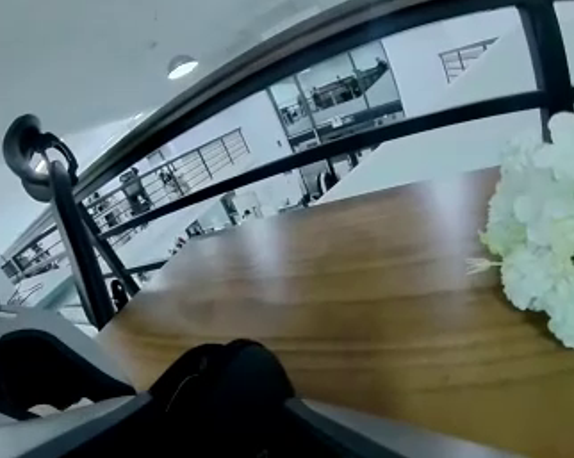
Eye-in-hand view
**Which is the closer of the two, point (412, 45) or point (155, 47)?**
Point (155, 47) is nearer.

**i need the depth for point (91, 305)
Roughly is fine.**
0.4 metres, roughly.

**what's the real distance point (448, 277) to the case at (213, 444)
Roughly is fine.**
About 0.2 metres apart.

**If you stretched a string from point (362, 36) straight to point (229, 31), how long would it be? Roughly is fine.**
approx 5.0 metres

